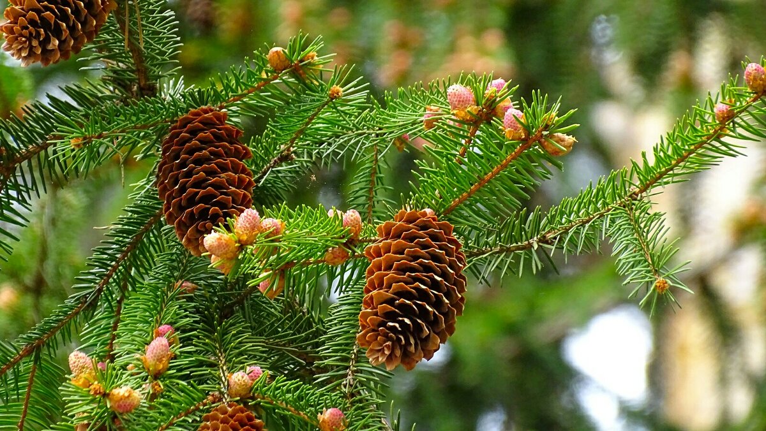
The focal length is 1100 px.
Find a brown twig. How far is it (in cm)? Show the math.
Pixel: (494, 171)
Opposite edges: (442, 214), (541, 132)
Size in the image = sqrt((541 - 442)^2 + (214 - 132)^2) = 129 px
True size ≈ 6.0 cm
Depth = focal length * true size / size in the image = 1100 * 6.0 / 129 = 51.2 cm
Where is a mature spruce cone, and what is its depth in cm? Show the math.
Pixel: (411, 289)
Opposite edges: (391, 369), (428, 211)
Size in the image = sqrt((428 - 391)^2 + (369 - 211)^2) = 162 px
True size ≈ 7.1 cm
Depth = focal length * true size / size in the image = 1100 * 7.1 / 162 = 48.2 cm
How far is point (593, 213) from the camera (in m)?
0.523
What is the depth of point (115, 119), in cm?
53.6
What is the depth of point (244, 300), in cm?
55.3
